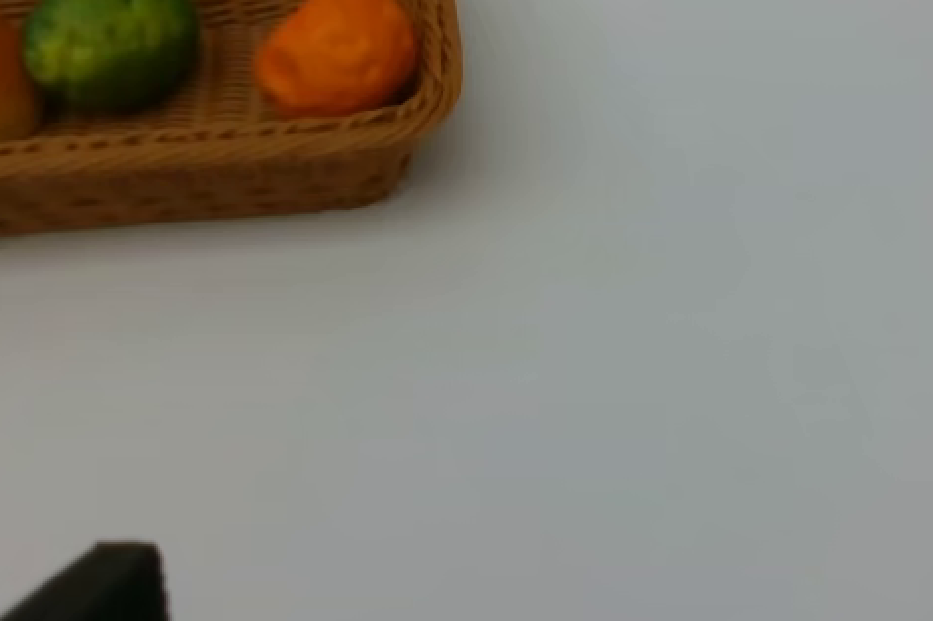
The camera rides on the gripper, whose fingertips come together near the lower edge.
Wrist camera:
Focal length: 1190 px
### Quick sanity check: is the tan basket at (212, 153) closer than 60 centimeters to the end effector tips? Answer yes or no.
yes

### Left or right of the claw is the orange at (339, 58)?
left

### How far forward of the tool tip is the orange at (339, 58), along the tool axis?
approx. 415 millimeters

